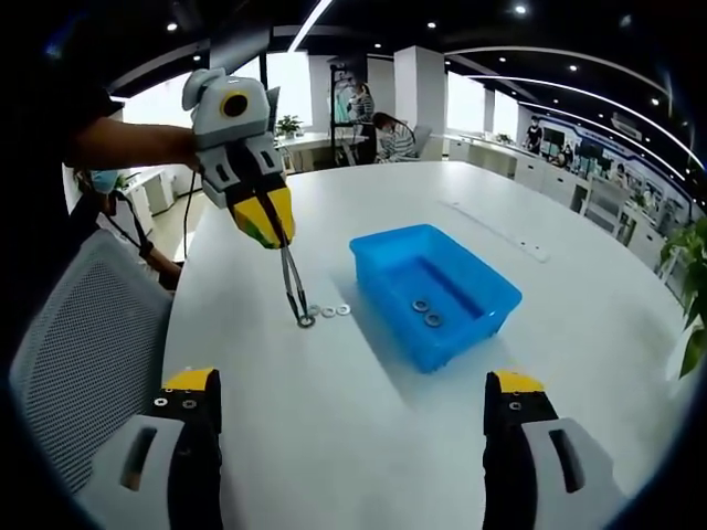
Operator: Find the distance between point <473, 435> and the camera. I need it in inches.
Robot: 5.2in.
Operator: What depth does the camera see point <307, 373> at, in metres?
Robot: 0.191m.
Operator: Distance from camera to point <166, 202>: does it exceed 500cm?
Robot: No.
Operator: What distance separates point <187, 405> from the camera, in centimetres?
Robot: 6.2cm.
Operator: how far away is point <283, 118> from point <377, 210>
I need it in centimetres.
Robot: 314.7cm.
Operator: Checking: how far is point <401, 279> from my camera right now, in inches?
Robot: 11.4in.
